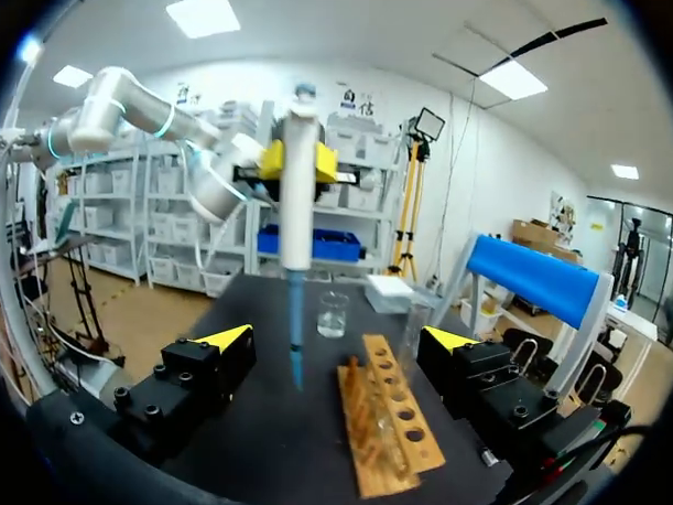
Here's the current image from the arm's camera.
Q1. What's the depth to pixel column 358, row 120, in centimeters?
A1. 217.5 cm

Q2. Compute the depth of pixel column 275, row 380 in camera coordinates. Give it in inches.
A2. 13.2 in

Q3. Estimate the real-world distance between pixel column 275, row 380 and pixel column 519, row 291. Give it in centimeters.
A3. 40.4 cm

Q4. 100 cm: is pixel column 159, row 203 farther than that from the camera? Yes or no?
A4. Yes

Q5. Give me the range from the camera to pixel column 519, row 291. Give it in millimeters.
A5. 256 mm

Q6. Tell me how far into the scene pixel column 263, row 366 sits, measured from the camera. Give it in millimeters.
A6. 363 mm

